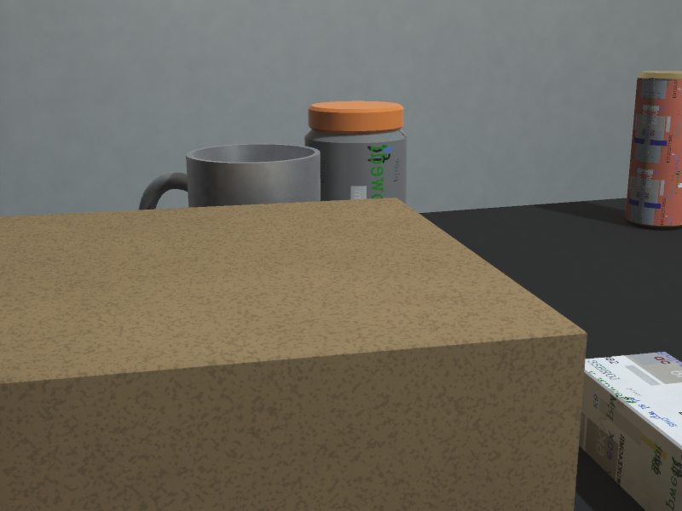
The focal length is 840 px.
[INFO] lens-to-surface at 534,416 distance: 0.249 m
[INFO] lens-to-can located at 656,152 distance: 0.713 m
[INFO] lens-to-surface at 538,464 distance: 0.254 m
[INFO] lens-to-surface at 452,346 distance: 0.237 m
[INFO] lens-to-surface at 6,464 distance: 0.219 m
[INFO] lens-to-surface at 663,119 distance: 0.705 m
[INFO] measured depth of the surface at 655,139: 0.712 m
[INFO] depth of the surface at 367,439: 0.240 m
